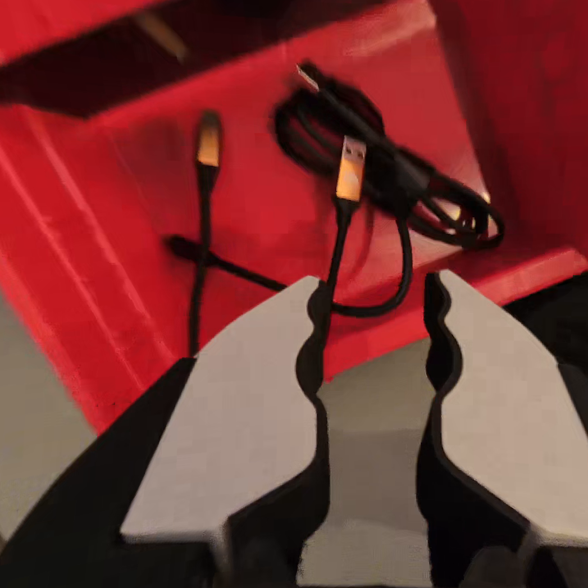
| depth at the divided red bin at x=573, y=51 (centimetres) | 15 |
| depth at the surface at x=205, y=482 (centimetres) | 7 |
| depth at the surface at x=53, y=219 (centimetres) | 19 |
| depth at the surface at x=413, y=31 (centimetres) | 22 |
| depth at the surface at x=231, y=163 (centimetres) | 24 |
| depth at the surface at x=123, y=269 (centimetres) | 21 |
